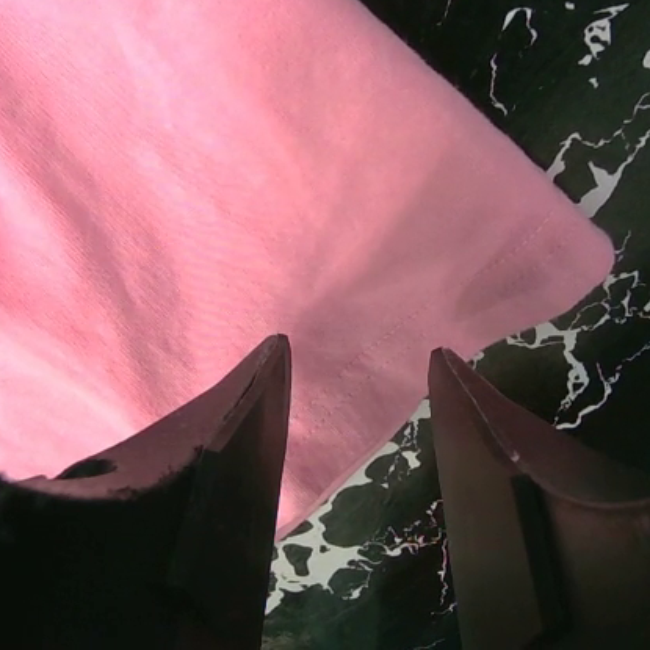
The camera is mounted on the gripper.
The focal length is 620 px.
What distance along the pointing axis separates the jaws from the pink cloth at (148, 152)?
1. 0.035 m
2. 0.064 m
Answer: 1
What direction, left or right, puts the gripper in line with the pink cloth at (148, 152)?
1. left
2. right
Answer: 1
